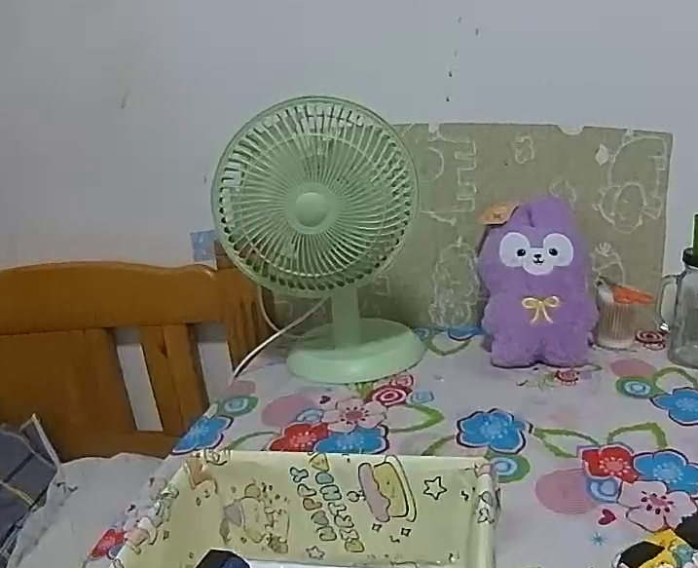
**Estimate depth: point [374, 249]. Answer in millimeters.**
631 millimeters.

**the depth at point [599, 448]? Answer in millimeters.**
The camera is 496 millimeters from point [599, 448].

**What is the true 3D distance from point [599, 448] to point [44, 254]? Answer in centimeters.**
approx 92.7 centimeters

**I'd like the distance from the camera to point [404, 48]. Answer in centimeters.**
Around 75.9 centimeters.

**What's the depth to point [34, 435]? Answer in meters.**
0.985 meters or so.

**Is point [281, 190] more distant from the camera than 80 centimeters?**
no

